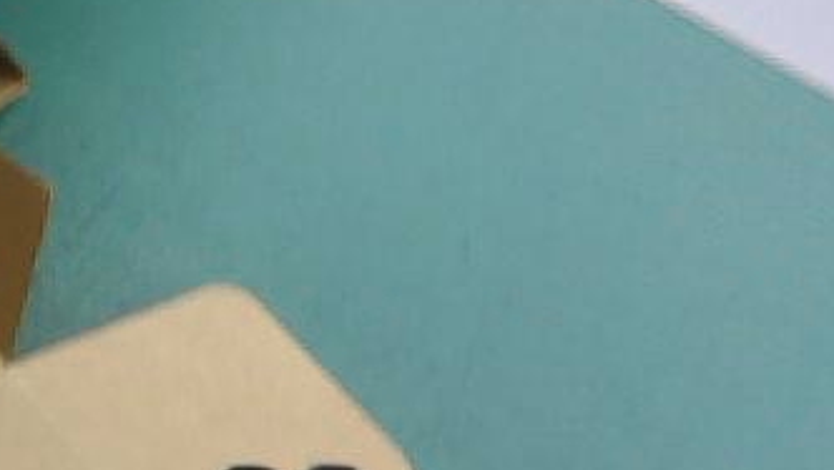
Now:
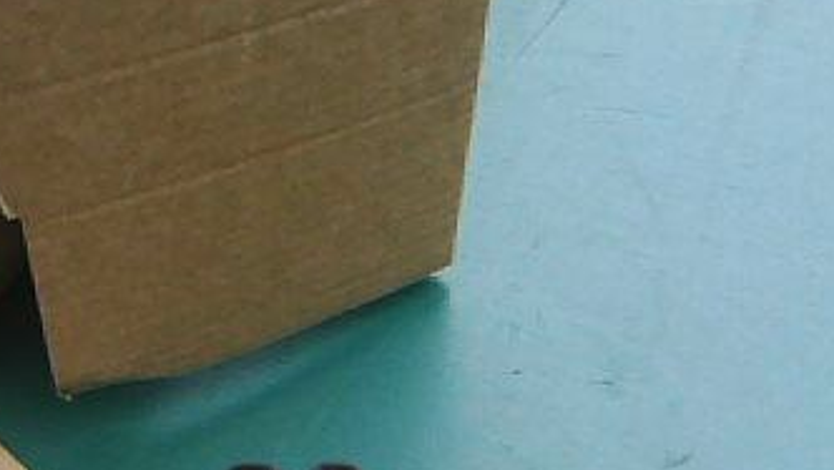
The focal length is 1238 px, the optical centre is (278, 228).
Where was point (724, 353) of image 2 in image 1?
out of view
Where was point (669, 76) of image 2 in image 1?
out of view
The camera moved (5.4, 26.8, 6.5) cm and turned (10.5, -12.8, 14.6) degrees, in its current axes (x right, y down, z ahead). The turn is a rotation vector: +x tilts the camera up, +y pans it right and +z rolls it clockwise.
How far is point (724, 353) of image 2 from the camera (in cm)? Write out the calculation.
In image 1: out of view, so can't triangulate
Depth ≈ 28.9 cm
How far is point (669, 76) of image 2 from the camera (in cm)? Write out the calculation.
In image 1: out of view, so can't triangulate
Depth ≈ 34.5 cm
